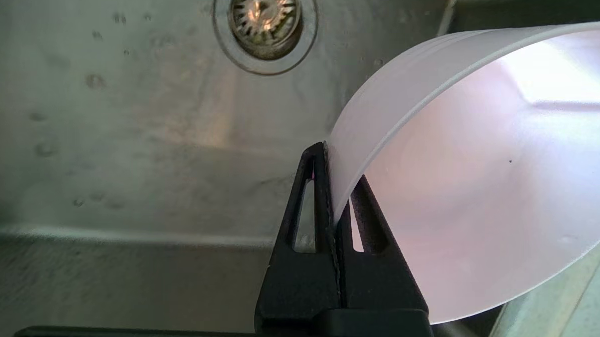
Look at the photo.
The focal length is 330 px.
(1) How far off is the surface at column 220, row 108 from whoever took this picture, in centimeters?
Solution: 35.8 cm
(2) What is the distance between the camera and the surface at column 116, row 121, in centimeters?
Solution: 32.1 cm
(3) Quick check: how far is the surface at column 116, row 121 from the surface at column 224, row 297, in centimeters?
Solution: 20.6 cm
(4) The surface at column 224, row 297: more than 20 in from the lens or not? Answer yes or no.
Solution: no
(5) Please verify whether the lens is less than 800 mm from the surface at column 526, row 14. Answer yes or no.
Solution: yes
